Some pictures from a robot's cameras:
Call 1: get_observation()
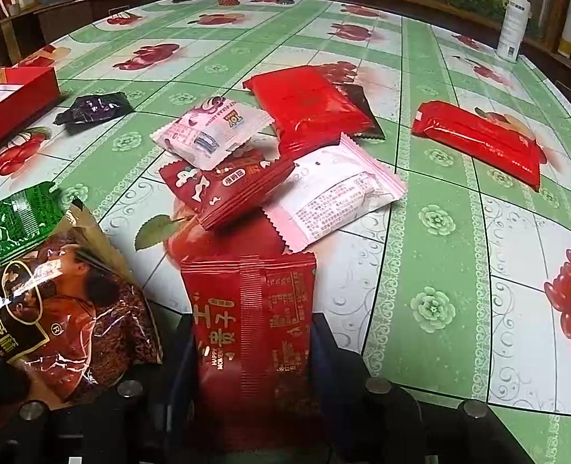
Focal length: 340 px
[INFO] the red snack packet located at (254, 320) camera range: 10 centimeters
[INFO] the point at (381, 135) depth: 22 centimeters
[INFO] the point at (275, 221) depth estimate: 16 centimeters
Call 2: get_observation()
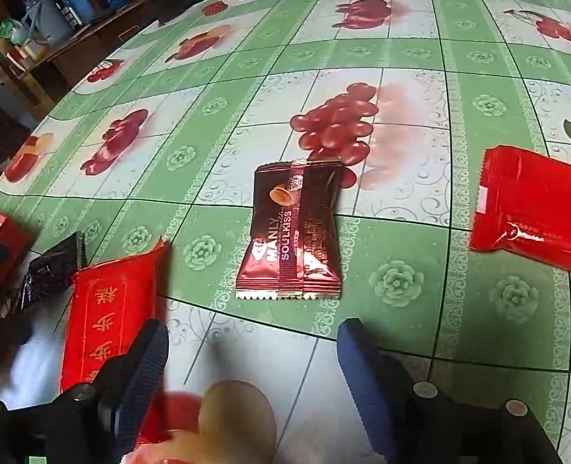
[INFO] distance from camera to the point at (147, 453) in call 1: 6 centimeters
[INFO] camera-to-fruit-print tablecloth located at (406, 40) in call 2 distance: 24 centimeters
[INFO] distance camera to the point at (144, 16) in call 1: 49 centimeters
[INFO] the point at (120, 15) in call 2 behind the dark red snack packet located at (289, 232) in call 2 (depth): 96 centimeters
